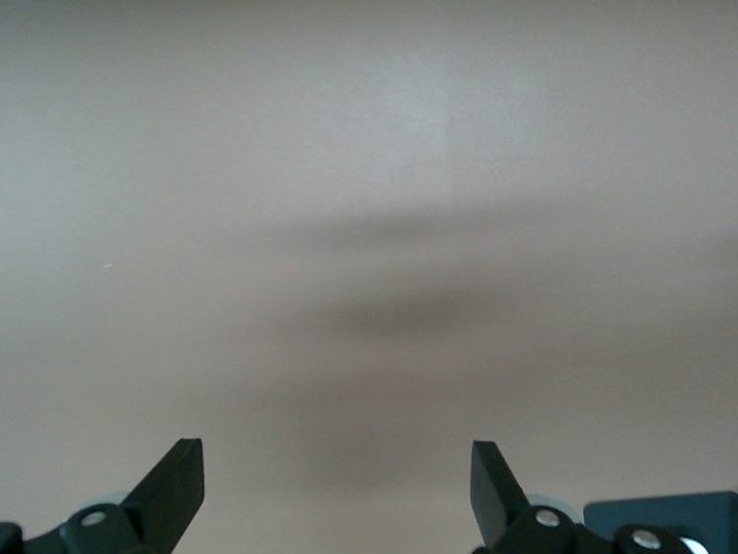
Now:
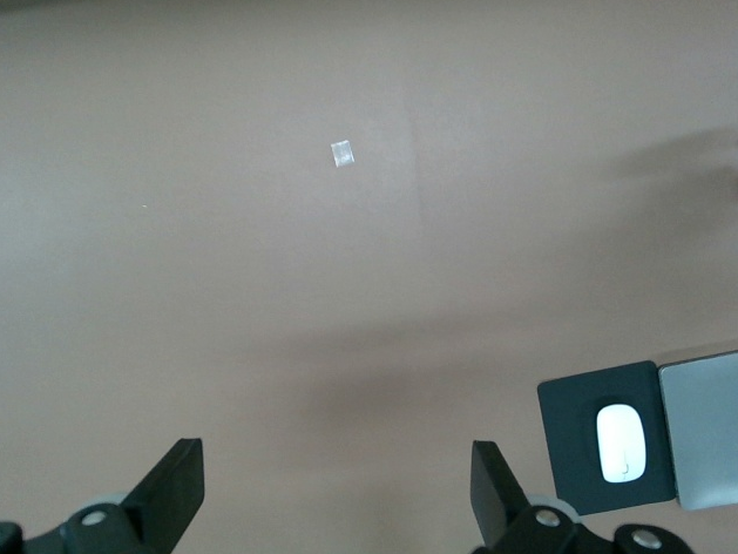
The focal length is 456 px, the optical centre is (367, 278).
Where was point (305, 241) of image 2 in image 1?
[310, 321]
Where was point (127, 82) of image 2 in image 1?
[84, 109]
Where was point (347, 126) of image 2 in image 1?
[369, 181]
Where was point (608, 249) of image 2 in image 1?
[697, 357]
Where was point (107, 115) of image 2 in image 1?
[61, 150]
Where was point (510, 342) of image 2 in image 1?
[557, 455]
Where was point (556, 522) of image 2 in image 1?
on the gripper
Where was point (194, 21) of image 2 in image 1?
[168, 30]
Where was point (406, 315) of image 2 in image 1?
[430, 415]
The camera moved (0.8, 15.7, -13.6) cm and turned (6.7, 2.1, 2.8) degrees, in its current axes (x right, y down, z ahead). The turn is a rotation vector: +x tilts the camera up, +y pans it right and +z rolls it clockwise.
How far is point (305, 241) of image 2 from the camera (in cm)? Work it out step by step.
In image 1: (310, 321)
Lens distortion: small
With the camera's turn undone = (310, 321) rotated by (-6.7, -2.1, -2.8) degrees = (295, 379)
Disparity in y = 379 - 241 = 138 px
Pixels from centre = 379 - 278 = 101 px
Depth = (focal length * move down - pixels from centre * move ahead) / disparity = (456 * 15.7 - 101 * (-13.6)) / 138 = (7159.2 - (-1373.6)) / 138 = 8532.8 / 138 = 61.8 cm
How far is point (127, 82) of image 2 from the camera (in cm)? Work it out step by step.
In image 1: (84, 109)
Lens distortion: small
With the camera's turn undone = (84, 109) rotated by (-6.7, -2.1, -2.8) degrees = (64, 178)
Disparity in y = 178 - 82 = 96 px
Pixels from centre = 178 - 278 = -100 px
Depth = (focal length * move down - pixels from centre * move ahead) / disparity = (456 * 15.7 - (-100) * (-13.6)) / 96 = (7159.2 - 1360) / 96 = 5799.2 / 96 = 60.4 cm
